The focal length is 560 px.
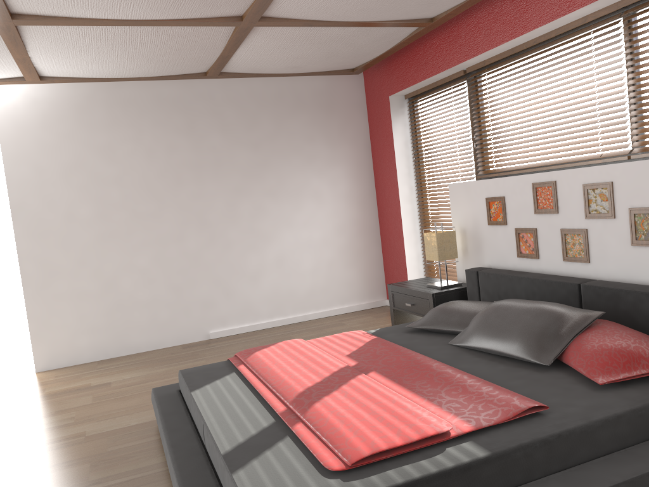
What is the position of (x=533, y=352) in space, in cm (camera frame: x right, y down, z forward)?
(96, 50, 260)

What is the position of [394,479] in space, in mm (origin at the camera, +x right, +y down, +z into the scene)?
(215, 722, 1724)

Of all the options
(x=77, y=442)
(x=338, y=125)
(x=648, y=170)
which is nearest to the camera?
(x=648, y=170)

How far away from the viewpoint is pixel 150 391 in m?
3.92

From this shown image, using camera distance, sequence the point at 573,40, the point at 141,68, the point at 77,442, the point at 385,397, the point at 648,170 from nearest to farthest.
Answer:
the point at 385,397, the point at 648,170, the point at 77,442, the point at 573,40, the point at 141,68

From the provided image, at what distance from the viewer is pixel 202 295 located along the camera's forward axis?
5.30 metres

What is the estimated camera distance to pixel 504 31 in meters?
3.80

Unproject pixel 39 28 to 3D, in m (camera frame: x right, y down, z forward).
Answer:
(-1.68, -1.27, 3.32)

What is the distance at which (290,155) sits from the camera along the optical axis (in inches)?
219

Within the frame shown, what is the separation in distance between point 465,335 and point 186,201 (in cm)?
312

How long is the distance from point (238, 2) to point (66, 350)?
3.34 metres

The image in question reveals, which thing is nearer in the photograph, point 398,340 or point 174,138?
point 398,340

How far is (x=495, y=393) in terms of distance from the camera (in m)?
2.20

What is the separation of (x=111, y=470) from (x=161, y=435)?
312 millimetres

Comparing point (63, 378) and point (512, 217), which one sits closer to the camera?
point (512, 217)

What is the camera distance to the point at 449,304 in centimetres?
350

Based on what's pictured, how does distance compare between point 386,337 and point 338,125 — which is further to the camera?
point 338,125

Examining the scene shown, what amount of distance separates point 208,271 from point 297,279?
0.89 m

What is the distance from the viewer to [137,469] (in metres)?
2.70

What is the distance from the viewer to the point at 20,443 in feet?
10.5

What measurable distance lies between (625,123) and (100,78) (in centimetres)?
385

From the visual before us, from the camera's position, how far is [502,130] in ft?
13.9

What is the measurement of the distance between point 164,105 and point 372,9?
239 cm
